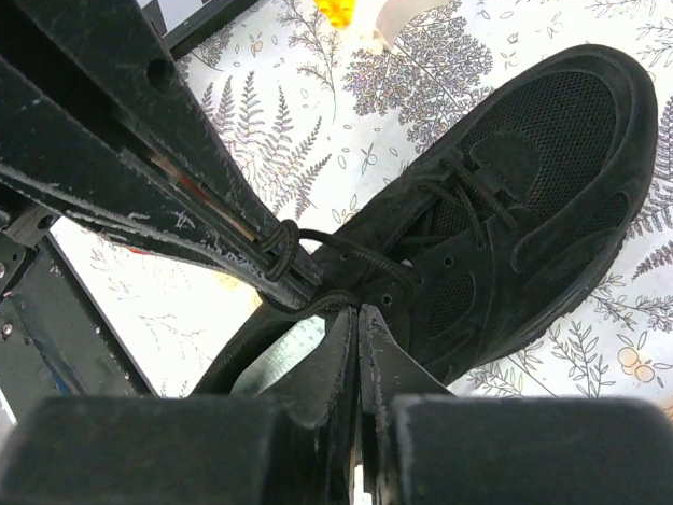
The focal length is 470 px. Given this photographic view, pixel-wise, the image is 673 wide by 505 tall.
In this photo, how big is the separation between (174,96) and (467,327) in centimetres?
14.4

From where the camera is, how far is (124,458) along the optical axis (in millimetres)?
32

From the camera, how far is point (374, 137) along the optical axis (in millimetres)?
298

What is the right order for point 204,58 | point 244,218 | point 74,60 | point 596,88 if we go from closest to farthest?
point 74,60 → point 244,218 → point 596,88 → point 204,58

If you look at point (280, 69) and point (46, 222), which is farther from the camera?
point (280, 69)

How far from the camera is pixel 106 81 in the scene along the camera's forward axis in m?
0.108

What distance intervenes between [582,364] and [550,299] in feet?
0.171

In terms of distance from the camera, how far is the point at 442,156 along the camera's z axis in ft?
0.677

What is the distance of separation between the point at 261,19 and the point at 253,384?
0.868 feet

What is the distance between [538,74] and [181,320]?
11.19 inches

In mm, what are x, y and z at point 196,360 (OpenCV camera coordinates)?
(-101, 78, 342)

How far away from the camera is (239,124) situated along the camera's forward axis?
0.346 meters

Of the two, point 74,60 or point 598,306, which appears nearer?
point 74,60

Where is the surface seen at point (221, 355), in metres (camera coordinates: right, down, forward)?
(-0.055, 0.049, 0.225)

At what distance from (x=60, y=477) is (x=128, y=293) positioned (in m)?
0.375

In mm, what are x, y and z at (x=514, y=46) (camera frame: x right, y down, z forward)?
(103, -119, 265)

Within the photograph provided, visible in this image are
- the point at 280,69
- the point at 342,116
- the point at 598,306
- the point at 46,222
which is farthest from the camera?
the point at 280,69

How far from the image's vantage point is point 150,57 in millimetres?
113

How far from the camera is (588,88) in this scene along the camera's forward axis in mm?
188

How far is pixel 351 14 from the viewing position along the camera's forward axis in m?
0.285

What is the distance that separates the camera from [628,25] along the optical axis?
0.239 meters

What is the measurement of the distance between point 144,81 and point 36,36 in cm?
2.2

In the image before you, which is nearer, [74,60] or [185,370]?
[74,60]
